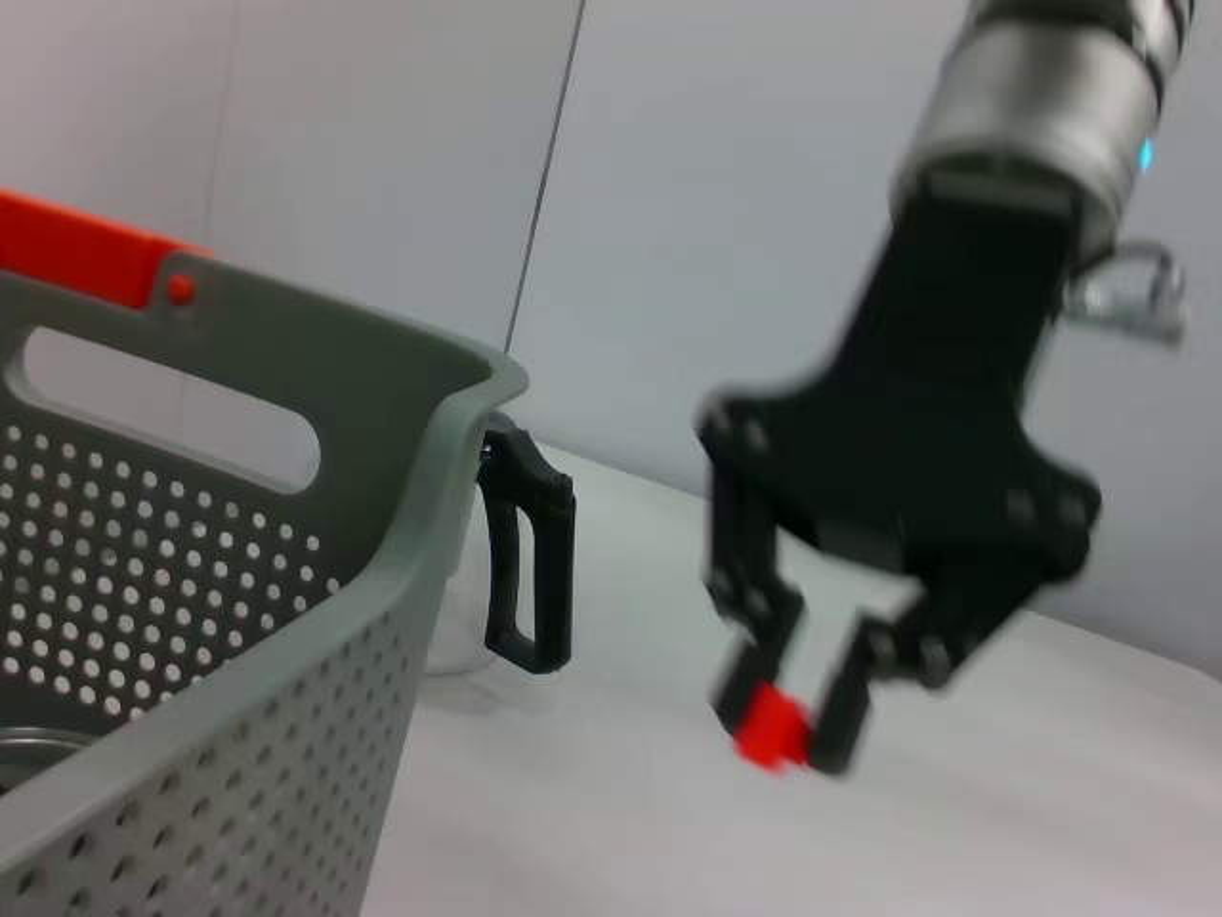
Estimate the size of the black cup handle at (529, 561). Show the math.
Actual size ≈ 10.8 cm
Endpoints: (524, 431), (535, 673)
Size in the image = sqrt((535 - 524)^2 + (673 - 431)^2) = 242 px
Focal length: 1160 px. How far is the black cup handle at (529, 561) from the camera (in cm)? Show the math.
Depth = focal length * actual size / size in the image = 1160 * 10.8 / 242 = 51.8 cm
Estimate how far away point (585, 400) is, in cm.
93.1
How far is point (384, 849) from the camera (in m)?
0.413
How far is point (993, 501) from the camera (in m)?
0.304
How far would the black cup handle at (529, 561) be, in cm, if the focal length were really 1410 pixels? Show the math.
Depth = focal length * actual size / size in the image = 1410 * 10.8 / 242 = 62.9 cm
